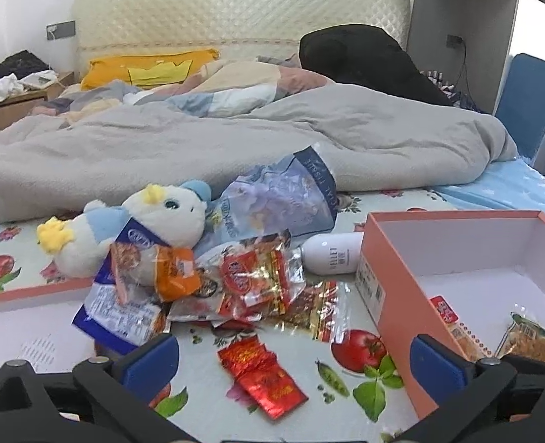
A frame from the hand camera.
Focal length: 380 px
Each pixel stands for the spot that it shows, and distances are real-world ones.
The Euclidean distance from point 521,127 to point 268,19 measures 146 centimeters.
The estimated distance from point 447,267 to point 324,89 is 63 centimeters.
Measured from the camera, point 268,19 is 180 centimeters away.
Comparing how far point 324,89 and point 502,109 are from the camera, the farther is point 502,109.
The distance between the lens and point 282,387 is 37 centimeters.
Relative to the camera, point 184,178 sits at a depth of 64 centimeters.
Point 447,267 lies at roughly 55 centimeters from the camera.
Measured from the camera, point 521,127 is 166 centimeters away.
